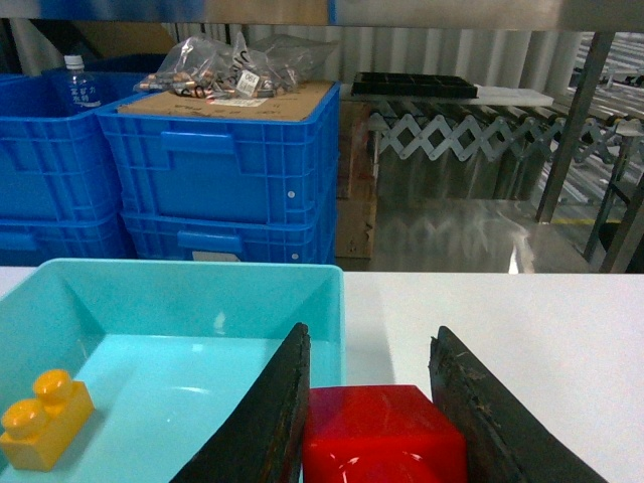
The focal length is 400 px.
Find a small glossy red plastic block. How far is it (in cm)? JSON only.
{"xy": [367, 433], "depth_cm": 7.6}
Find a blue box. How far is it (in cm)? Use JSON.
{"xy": [168, 341], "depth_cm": 46.0}
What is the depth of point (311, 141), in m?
0.57
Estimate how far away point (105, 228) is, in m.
0.63
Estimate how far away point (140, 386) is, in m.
0.41
